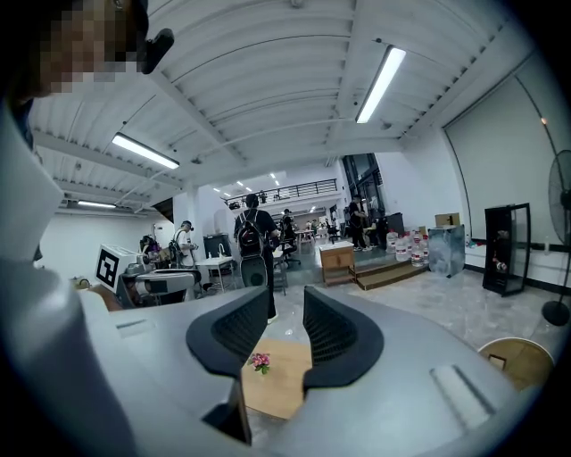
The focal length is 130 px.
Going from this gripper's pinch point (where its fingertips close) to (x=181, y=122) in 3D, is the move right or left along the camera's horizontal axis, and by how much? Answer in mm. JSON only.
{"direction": "left", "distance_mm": 1439}

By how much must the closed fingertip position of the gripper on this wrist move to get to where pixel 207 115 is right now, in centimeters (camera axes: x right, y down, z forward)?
(-104.9, -154.3, 128.2)

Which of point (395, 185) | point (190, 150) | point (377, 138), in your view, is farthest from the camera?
point (395, 185)

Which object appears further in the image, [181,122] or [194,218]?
[194,218]

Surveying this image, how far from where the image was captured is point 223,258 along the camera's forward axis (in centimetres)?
269.0

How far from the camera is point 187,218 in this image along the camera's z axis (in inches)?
123.33

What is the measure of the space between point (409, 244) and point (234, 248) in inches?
170.74

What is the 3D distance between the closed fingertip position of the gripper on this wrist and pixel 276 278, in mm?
2860

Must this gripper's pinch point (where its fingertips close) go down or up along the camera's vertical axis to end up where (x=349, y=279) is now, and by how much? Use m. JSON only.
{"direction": "down", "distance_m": 1.061}

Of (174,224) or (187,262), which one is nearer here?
(187,262)

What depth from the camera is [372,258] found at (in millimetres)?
2634

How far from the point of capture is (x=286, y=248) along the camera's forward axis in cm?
309.5

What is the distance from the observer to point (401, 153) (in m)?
2.544

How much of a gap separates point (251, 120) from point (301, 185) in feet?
11.250

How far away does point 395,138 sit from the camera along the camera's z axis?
2.355 metres

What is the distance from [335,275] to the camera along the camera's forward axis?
2570mm

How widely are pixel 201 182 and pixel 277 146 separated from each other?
205.8 centimetres

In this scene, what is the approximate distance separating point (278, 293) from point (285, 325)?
98.0 cm

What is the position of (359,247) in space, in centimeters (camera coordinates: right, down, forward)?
(222.1, 68.2, 365.7)

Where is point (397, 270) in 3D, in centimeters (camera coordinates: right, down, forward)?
(214.4, 88.2, 205.4)

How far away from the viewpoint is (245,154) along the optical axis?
8.726 ft

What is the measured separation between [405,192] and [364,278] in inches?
99.12

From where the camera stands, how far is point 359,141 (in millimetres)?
2511

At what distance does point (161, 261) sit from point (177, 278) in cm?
444.3

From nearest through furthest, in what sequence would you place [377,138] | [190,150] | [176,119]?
[176,119] < [190,150] < [377,138]

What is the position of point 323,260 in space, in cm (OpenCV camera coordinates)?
(69.3, 64.0, 233.0)

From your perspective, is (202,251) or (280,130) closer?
(280,130)
